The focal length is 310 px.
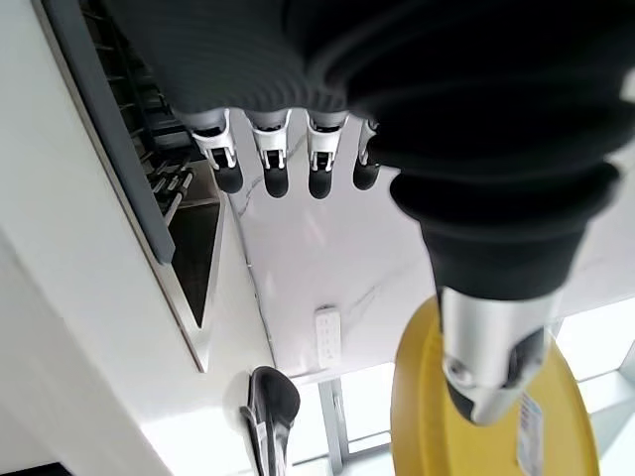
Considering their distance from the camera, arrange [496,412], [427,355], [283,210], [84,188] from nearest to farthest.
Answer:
1. [496,412]
2. [84,188]
3. [427,355]
4. [283,210]

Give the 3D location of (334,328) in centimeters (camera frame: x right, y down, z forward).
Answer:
(3.0, 22.3, 93.5)

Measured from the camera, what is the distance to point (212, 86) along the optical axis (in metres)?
0.071

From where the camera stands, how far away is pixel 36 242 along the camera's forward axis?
0.110 metres

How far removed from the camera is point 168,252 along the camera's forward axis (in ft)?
0.673

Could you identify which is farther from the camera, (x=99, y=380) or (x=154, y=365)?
(x=154, y=365)

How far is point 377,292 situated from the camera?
3.058 ft

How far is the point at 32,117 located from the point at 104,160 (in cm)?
4.4

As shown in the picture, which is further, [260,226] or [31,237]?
[260,226]

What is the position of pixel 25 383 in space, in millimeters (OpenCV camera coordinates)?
(-136, 59, 140)

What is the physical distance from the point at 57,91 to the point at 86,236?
5.8 centimetres

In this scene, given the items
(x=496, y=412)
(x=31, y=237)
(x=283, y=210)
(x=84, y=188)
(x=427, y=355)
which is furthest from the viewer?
(x=283, y=210)

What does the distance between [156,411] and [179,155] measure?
0.392 meters

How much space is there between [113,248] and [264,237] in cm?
59.3

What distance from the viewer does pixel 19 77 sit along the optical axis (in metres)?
0.101

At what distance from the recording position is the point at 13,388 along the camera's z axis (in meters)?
0.141

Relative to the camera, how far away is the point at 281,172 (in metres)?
0.166

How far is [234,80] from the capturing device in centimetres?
6.8

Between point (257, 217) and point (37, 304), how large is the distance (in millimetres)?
604

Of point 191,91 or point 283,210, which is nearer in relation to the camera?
point 191,91

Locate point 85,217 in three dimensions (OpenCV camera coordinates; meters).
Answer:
(-0.103, -0.016, 0.134)

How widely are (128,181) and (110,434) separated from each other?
0.436 feet

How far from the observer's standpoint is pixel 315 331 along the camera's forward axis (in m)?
0.952
